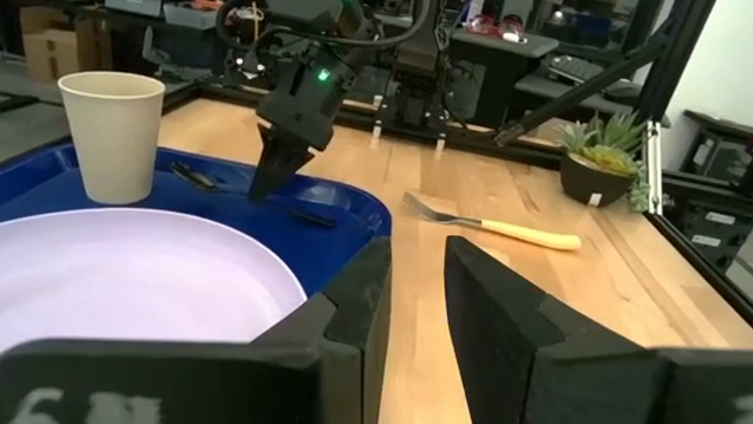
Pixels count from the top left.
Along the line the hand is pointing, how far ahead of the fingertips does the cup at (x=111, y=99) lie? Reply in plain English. The gripper's remaining advance to be level with the cup at (x=111, y=99) is 27.5 cm.
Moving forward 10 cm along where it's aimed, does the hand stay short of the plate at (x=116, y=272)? Yes
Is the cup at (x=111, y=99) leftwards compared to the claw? Yes
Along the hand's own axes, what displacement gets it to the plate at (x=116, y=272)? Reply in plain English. The hand-frame displacement from the fingertips to the plate at (x=116, y=272) is 20.4 cm to the left, 12.4 cm down and 19.2 cm forward.
